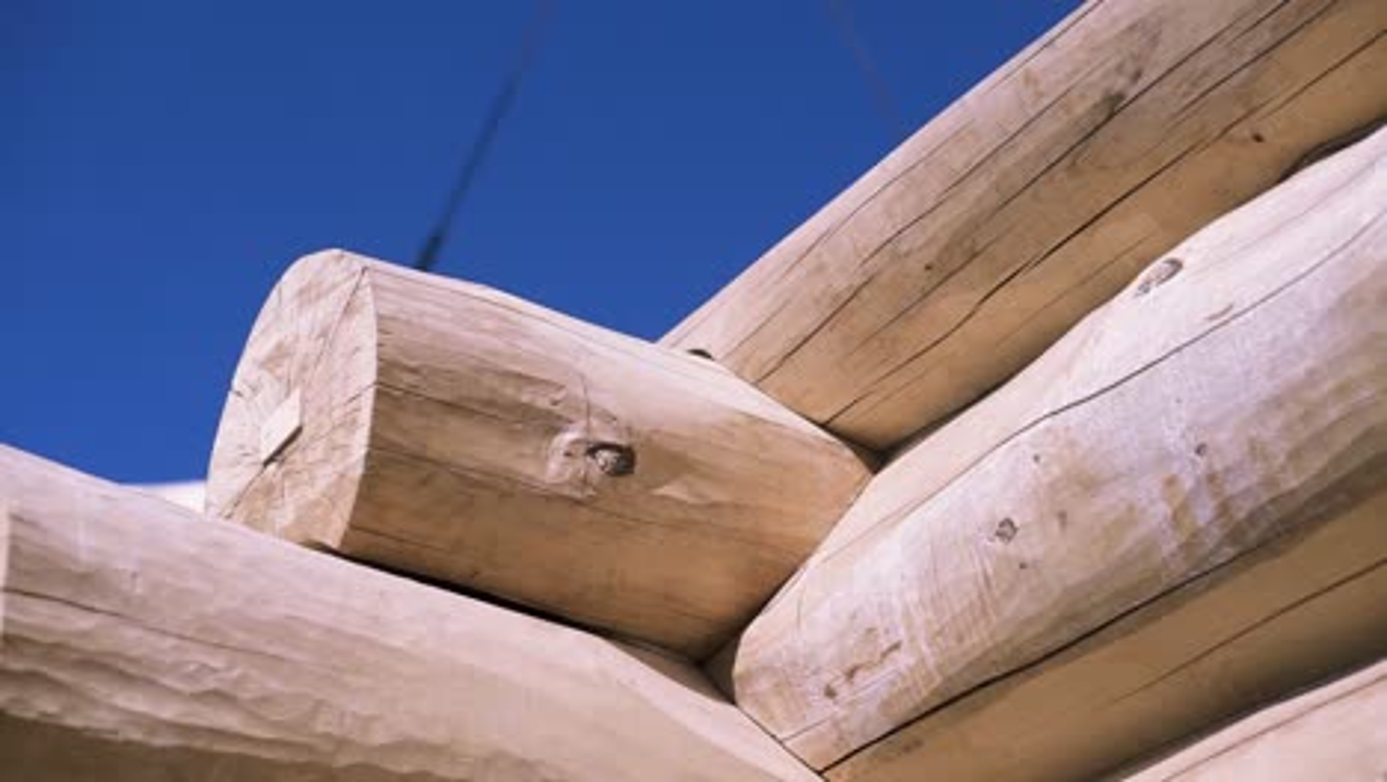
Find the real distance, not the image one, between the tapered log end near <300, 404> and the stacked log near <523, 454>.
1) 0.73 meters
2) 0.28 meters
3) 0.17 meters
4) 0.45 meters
2
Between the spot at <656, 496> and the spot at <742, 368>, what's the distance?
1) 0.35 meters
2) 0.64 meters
1
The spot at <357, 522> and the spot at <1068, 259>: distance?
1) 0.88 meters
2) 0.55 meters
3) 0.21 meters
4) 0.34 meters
1
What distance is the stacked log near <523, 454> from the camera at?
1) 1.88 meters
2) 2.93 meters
2
